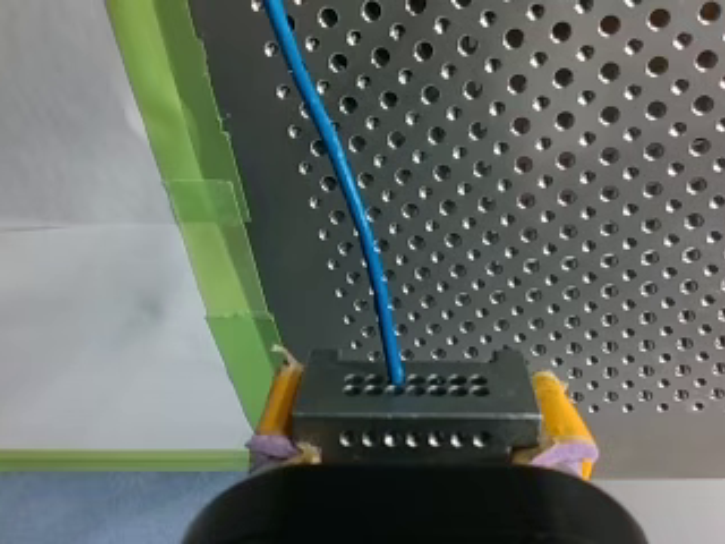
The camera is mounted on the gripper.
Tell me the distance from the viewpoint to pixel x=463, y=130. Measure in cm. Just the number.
32.4
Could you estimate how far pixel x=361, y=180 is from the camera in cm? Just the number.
35.2
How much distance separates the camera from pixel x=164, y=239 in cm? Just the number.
39.7
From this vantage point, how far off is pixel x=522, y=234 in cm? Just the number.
35.3
